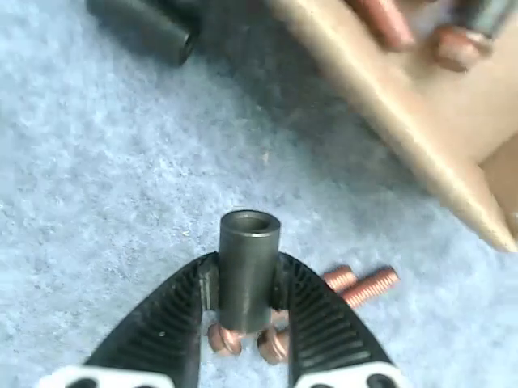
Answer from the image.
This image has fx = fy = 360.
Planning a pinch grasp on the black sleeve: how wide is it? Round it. approx. 2 cm
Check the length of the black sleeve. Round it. approx. 4 cm
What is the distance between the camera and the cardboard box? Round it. approx. 9 cm
